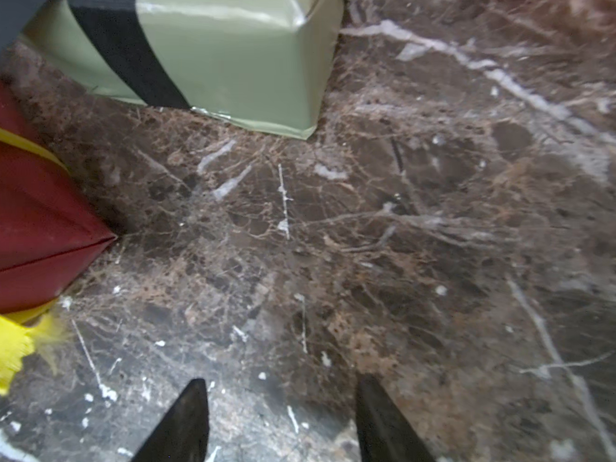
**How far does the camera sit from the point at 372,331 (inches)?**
~5.5in.

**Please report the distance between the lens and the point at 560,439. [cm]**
~13.3cm.

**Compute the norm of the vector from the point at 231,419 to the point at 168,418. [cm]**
~7.5cm.

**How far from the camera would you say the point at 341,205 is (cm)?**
~14.7cm.

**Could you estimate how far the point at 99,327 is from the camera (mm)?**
~149mm.

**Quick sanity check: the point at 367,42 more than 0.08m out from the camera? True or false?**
True.

